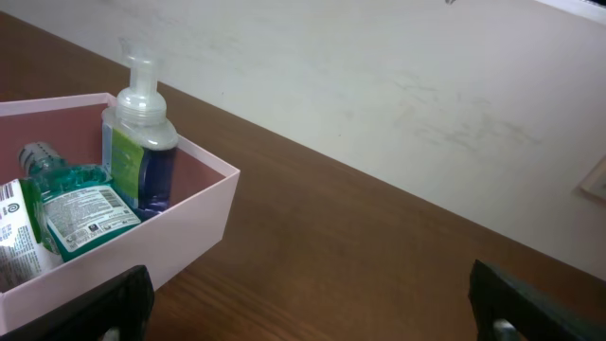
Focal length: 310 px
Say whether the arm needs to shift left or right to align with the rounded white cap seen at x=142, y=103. left
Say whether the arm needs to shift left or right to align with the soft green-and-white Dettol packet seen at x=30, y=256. left
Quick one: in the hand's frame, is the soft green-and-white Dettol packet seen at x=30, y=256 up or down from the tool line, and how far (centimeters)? down by 6.6
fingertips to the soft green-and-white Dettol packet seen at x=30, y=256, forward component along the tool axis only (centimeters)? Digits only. 8.7
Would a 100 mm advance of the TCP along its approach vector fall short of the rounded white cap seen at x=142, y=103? Yes
